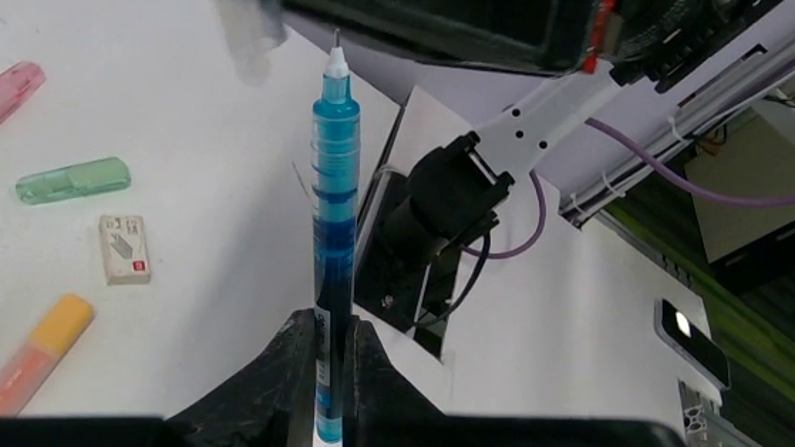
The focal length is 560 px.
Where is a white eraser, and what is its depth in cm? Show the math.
Position in the image: (124, 254)
Opposite edges: (121, 216), (129, 284)
Size in pixels = sqrt((129 - 121)**2 + (284 - 216)**2) = 68 px
Physical size ~ 5.5 cm
Depth = focal length * physical size / size in pixels = 560 * 5.5 / 68 = 45.3 cm
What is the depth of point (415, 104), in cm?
75.0
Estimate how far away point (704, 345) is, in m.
0.829
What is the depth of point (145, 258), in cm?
42.8
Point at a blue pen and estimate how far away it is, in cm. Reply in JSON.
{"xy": [336, 111], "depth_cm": 10.0}
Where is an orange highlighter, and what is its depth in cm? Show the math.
Position in the image: (14, 386)
Opposite edges: (18, 350), (48, 375)
Size in pixels = sqrt((48 - 18)**2 + (375 - 350)**2) = 39 px
Physical size ~ 2.4 cm
Depth = focal length * physical size / size in pixels = 560 * 2.4 / 39 = 34.5 cm
